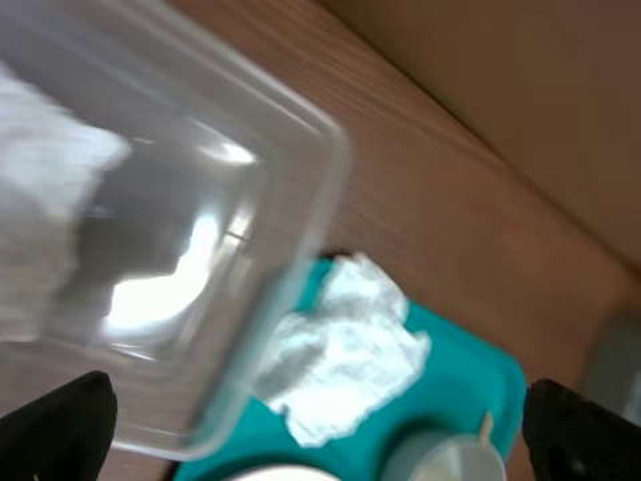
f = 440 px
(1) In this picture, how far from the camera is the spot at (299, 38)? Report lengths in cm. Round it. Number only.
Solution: 33
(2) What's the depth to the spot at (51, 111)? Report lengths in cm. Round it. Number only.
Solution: 25
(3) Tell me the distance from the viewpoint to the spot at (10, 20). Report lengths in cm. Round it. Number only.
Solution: 24
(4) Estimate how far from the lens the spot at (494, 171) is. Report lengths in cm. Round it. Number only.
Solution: 42
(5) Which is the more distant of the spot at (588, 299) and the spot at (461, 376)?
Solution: spot at (588, 299)
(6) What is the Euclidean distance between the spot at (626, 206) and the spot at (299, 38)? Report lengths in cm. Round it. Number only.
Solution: 32
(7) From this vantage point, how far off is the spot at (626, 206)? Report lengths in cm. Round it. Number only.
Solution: 39
